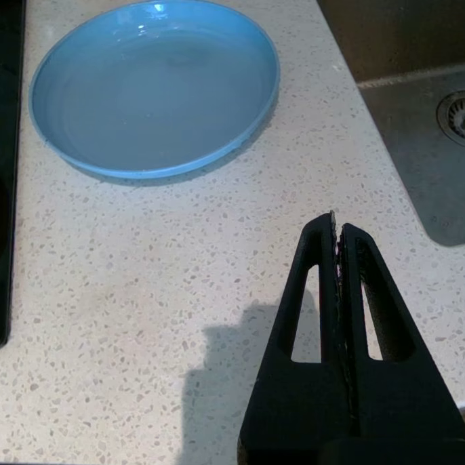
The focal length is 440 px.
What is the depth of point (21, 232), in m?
0.323
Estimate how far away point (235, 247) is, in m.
0.316
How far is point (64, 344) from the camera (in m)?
0.288
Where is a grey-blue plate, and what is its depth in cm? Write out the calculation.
Pixel: (155, 82)
Endpoints: (29, 103), (279, 75)
Apparent span = sqrt((279 - 29)^2 + (103 - 75)^2) = 252 px
Physical span ≈ 19.9 cm
Depth = focal length * physical span / apparent span = 440 * 19.9 / 252 = 34.7 cm
